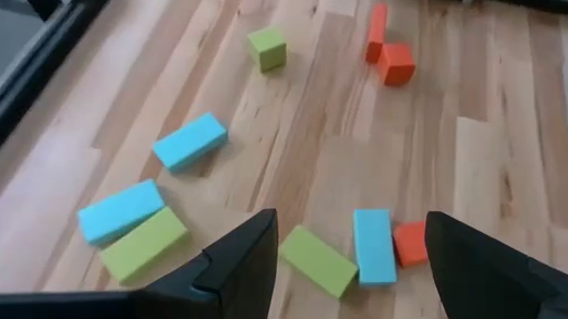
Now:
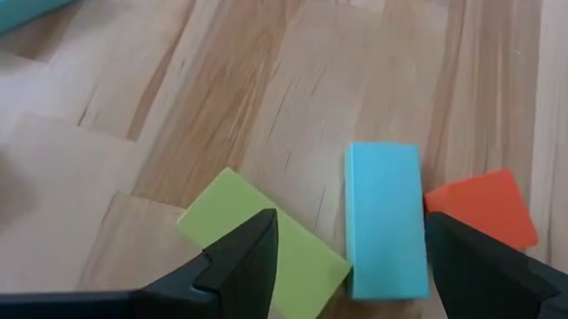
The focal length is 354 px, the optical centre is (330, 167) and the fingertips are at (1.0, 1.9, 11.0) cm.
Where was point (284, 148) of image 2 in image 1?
[323, 214]
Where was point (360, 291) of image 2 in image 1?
[363, 280]
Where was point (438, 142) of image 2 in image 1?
[401, 206]
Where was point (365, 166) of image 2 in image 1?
[363, 220]
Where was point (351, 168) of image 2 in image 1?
[356, 222]
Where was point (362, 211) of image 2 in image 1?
[362, 242]
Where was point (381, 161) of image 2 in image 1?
[370, 218]
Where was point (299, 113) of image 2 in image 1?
[329, 196]
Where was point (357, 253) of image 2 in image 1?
[360, 261]
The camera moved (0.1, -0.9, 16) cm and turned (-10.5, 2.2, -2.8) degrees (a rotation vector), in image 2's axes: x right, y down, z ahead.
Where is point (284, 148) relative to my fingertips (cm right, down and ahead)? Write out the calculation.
In image 1: (323, 214)
Lens distortion: small
Corrected for the turn = (323, 214) rotated by (10.5, -2.2, 2.8) degrees = (309, 148)
Disparity in x = 309 − 284 = 25 px
Pixels from centre = 309 − 330 = -21 px
Depth = (focal length × move right − pixels from centre × move ahead) ÷ disparity = (354 × 0.1 − (-21) × 16) ÷ 25 = (35.4 − (-336)) ÷ 25 = 371.4 ÷ 25 = 14.9 cm
Right of the camera = (x − centre x) × depth ÷ focal length = (284 − 330) × 14.9 ÷ 354 = -1.9 cm
Down from the camera = (y − centre y) × depth ÷ focal length = (148 − 167) × 14.9 ÷ 354 = -0.8 cm
Offset = (right, down, depth) − fingertips = (-1.9, -0.8, 14.9) − (1.0, 1.9, 11.0) = (-2.9, -2.7, 3.9) cm
Would closing now pinch that exact spot? no
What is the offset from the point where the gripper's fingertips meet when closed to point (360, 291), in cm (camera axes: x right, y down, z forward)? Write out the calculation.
In image 1: (363, 280)
Lens distortion: small
Corrected for the turn = (363, 280) rotated by (10.5, -2.2, 2.8) degrees = (344, 213)
Disparity in y = 213 − 291 = -78 px
Pixels from centre = 213 − 167 = 46 px
Depth = (focal length × move down − pixels from centre × move ahead) ÷ disparity = (354 × (-0.9) − 46 × 16) ÷ (-78) = (-318.6 − 736) ÷ (-78) = -1054.6 ÷ (-78) = 13.5 cm
Right of the camera = (x − centre x) × depth ÷ focal length = (360 − 330) × 13.5 ÷ 354 = 1.1 cm
Down from the camera = (y − centre y) × depth ÷ focal length = (291 − 167) × 13.5 ÷ 354 = 4.7 cm
Offset = (right, down, depth) − fingertips = (1.1, 4.7, 13.5) − (1.0, 1.9, 11.0) = (0.1, 2.8, 2.5) cm
Would closing now pinch that exact spot? no
